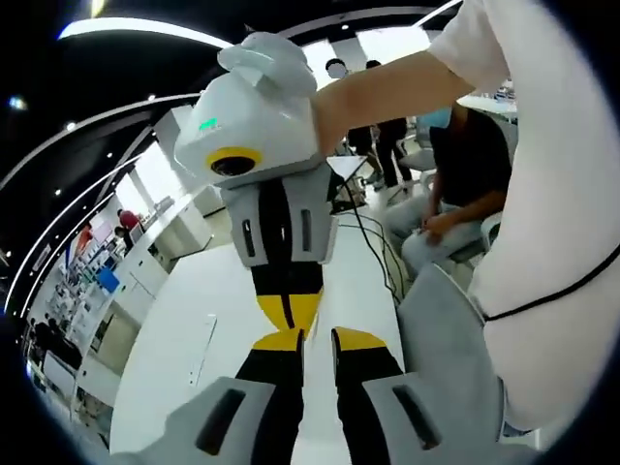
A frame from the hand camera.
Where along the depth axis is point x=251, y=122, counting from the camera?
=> Maybe 7.3 cm.
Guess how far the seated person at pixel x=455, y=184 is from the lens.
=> The camera is 75.2 cm from the seated person at pixel x=455, y=184.
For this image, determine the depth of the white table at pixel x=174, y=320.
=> Depth: 67.5 cm.
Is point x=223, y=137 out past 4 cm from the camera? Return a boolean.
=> true
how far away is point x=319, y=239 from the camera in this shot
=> 13.1 cm, roughly.
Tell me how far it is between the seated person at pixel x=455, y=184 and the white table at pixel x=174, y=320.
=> ~138.7 cm
